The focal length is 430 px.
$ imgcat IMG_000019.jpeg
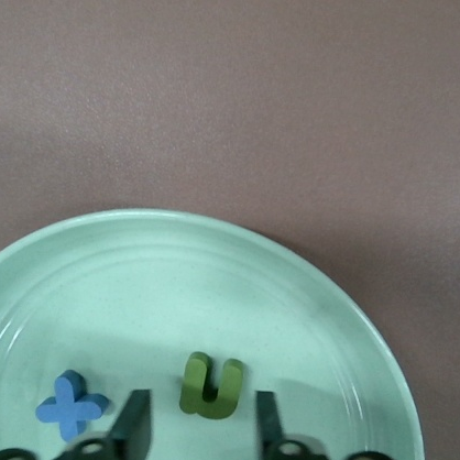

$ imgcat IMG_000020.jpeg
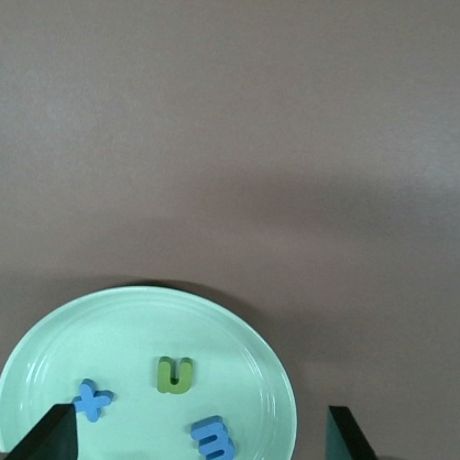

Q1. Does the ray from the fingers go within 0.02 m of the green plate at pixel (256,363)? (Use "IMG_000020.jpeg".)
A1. Nope

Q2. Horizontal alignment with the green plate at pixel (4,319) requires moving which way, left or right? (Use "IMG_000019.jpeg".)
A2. From what I can see, left.

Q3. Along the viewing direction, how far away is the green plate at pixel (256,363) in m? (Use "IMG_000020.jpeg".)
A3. It's about 0.292 m away.

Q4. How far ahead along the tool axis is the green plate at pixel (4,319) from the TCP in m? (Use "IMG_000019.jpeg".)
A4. 0.013 m or so.

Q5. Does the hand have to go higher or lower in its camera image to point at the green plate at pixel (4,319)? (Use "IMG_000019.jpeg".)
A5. Shift up.

